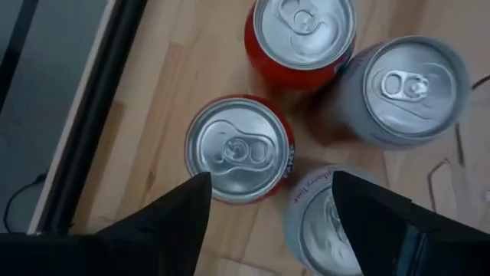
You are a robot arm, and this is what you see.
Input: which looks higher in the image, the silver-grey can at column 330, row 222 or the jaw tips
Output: In the image, the jaw tips appear higher than the silver-grey can at column 330, row 222.
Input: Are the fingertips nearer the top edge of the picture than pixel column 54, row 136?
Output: No.
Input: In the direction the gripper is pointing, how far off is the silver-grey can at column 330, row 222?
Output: Around 7 mm forward.
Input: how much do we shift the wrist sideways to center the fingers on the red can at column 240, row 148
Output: Close to 13 mm left.
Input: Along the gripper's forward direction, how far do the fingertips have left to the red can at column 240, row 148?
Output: Roughly 22 mm.
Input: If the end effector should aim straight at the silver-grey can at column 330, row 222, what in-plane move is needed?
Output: 32 mm right and 26 mm down should do it.
